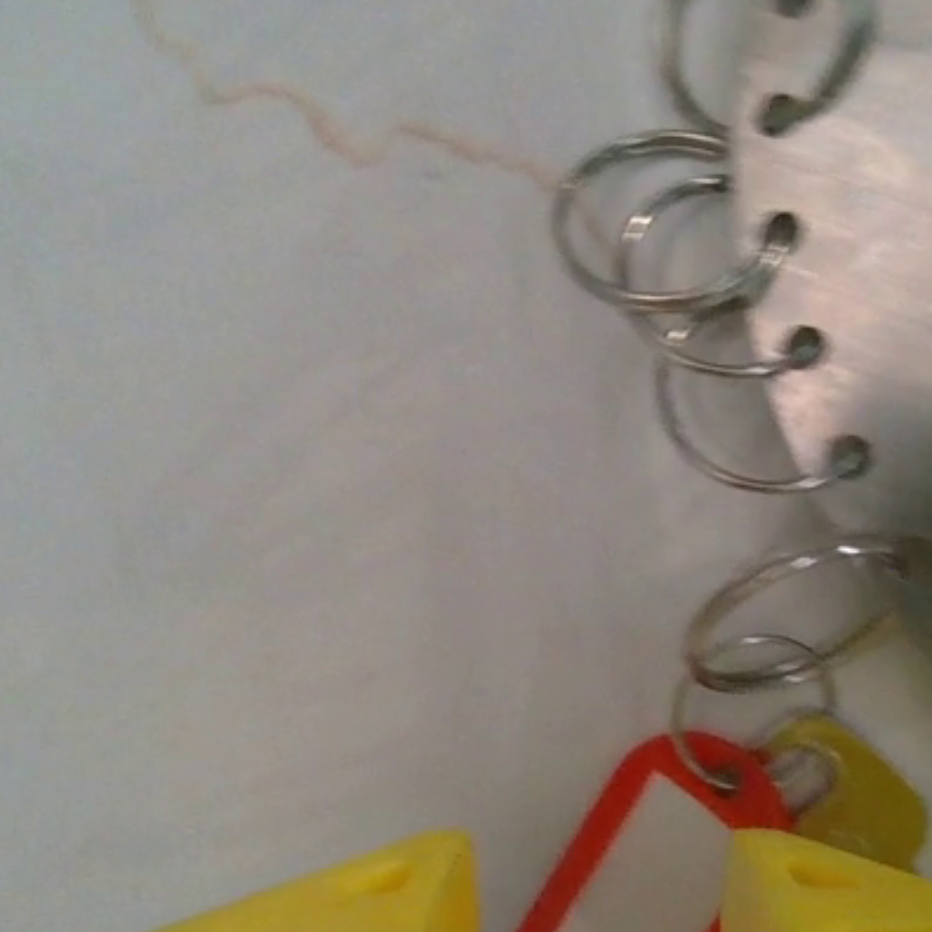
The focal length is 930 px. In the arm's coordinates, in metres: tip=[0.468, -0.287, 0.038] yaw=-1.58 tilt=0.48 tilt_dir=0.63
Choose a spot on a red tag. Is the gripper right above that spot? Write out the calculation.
Red tag: pixel (620, 930)
Going straight down, the gripper lands at: (631, 831)
Error right in the picture ≈ -0.002 m
Error up in the picture ≈ -0.012 m
Picture right, in the arm's axes = (cos(yaw), sin(yaw)) = (cos(-1.58), sin(-1.58)) = (-0.009, -1.000)
Picture up, in the arm's axes = (-sin(yaw), cos(yaw)) = (1.000, -0.009)
Move = error right × picture right + error up × picture up = -0.002 × (-0.009, -1.000) + (-0.012) × (1.000, -0.009) = (-0.012, 0.002) m
Target = tip + move = (0.468, -0.287) + (-0.012, 0.002) = (0.456, -0.285) m
Length of the move = √((-0.012)² + 0.002²) = 0.012 m
Lined up (within 0.02 m)? 0.012 < 0.02, so yes
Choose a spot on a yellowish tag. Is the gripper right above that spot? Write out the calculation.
Yellowish tag: pixel (860, 784)
Going straight down, the gripper lands at: (631, 831)
Error right in the picture ≈ 0.025 m
Error up in the picture ≈ 0.008 m
Picture right, in the arm's axes = (cos(yaw), sin(yaw)) = (cos(-1.58), sin(-1.58)) = (-0.009, -1.000)
Picture up, in the arm's axes = (-sin(yaw), cos(yaw)) = (1.000, -0.009)
Move = error right × picture right + error up × picture up = 0.025 × (-0.009, -1.000) + 0.008 × (1.000, -0.009) = (0.008, -0.025) m
Target = tip + move = (0.468, -0.287) + (0.008, -0.025) = (0.476, -0.312) m
Length of the move = √(0.008² + (-0.025)²) = 0.026 m
Lined up (within 0.02 m)? 0.026 ≥ 0.02, so no
